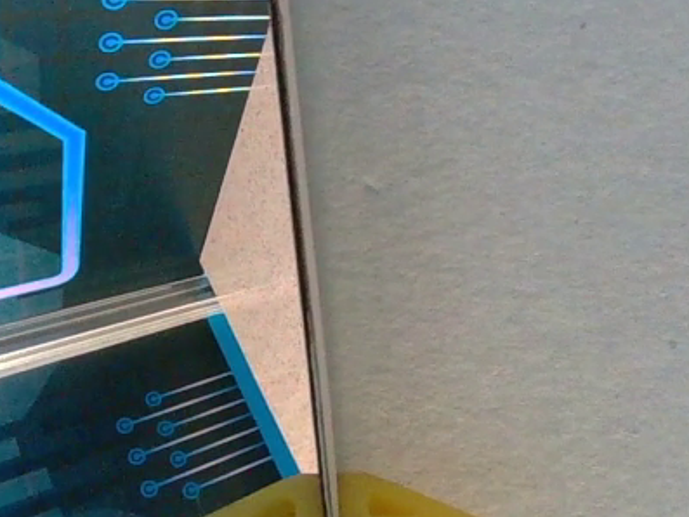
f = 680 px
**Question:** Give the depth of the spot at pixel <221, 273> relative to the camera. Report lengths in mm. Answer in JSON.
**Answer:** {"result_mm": 737}

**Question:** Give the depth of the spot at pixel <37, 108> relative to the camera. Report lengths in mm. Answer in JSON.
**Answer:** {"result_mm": 499}

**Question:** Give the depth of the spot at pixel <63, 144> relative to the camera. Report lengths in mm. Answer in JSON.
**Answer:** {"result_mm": 541}

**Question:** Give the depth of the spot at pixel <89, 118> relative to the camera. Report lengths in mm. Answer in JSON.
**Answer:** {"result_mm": 531}

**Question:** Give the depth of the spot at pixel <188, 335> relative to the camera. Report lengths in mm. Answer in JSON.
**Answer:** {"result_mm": 808}

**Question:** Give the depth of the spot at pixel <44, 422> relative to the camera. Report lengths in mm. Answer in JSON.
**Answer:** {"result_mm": 694}

